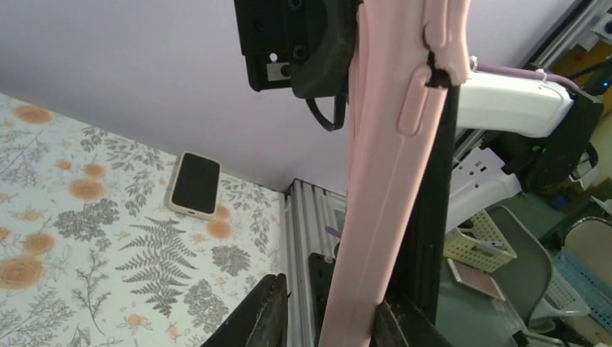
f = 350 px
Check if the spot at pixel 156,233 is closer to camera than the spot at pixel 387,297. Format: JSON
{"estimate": false}
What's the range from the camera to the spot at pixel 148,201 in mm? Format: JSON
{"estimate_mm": 550}
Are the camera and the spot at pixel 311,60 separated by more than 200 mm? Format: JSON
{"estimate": false}
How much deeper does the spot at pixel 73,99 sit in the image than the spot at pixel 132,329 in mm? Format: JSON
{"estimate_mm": 236}
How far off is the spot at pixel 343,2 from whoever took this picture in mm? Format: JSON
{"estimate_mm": 85}
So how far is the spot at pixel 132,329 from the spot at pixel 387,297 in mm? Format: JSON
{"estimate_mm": 414}
